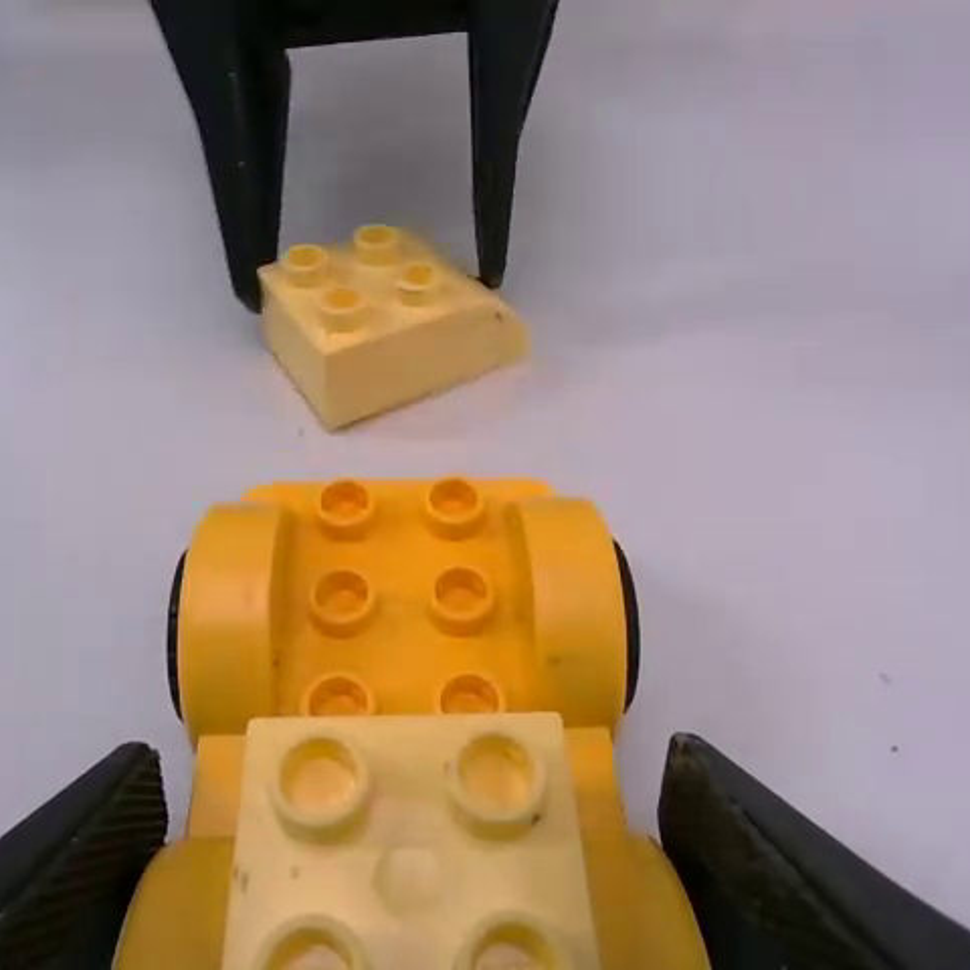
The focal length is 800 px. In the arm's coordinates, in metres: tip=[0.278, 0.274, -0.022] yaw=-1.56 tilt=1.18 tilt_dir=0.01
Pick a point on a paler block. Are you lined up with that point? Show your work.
Paler block: at (409, 843)
Spot straight below the gripper: (410, 784)
Gap right in the picture ≈ 0.000 m
Gap up in the picture ≈ -0.014 m
Picture right, in the arm's axes = (cos(yaw), sin(yaw)) = (cos(-1.56), sin(-1.56)) = (0.011, -1.000)
Picture up, in the arm's axes = (-sin(yaw), cos(yaw)) = (1.000, 0.011)
Move = gap right × picture right + gap up × picture up = 0.000 × (0.011, -1.000) + (-0.014) × (1.000, 0.011) = (-0.014, 0.000) m
New position = tip + move = (0.278, 0.274) + (-0.014, 0.000) = (0.264, 0.274) m
Distance to move = √((-0.014)² + 0.000²) = 0.014 m
Lined up (within 0.02 m)? 0.014 < 0.02, so yes
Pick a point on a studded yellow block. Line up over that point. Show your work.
Studded yellow block: at (372, 324)
Spot straight below the gripper: (410, 784)
Gap right in the picture ≈ -0.007 m
Gap up in the picture ≈ 0.088 m
Picture right, in the arm's axes = (cos(yaw), sin(yaw)) = (cos(-1.56), sin(-1.56)) = (0.011, -1.000)
Picture up, in the arm's axes = (-sin(yaw), cos(yaw)) = (1.000, 0.011)
Move = gap right × picture right + gap up × picture up = -0.007 × (0.011, -1.000) + 0.088 × (1.000, 0.011) = (0.088, 0.008) m
New position = tip + move = (0.278, 0.274) + (0.088, 0.008) = (0.366, 0.282) m
Distance to move = √(0.088² + 0.008²) = 0.088 m
Already lined up (within 0.02 m)? 0.088 ≥ 0.02, so no
